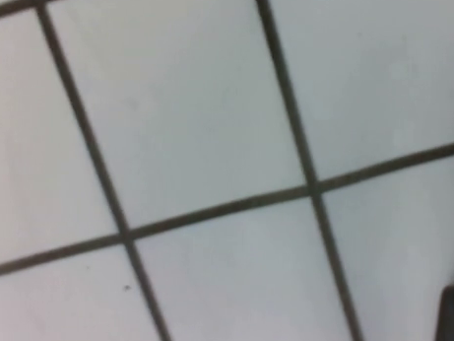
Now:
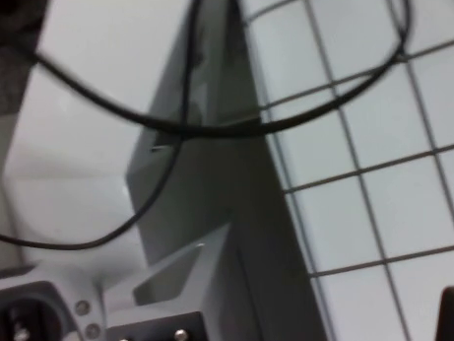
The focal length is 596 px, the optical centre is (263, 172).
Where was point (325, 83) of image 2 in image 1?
out of view
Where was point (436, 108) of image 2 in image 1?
out of view
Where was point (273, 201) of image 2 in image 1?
out of view
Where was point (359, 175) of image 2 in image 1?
out of view
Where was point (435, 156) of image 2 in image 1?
out of view
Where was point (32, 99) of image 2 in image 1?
out of view
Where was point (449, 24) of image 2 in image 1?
out of view
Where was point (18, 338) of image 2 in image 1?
out of view
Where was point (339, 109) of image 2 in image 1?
out of view
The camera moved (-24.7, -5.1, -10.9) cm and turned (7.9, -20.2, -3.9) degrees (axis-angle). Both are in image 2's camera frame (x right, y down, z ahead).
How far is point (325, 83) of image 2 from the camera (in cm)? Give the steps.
Match in image 1: out of view, so can't triangulate
Depth by eye ≈ 33.9 cm
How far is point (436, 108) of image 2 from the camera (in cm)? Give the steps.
Match in image 1: out of view, so can't triangulate
Depth by eye ≈ 31.3 cm
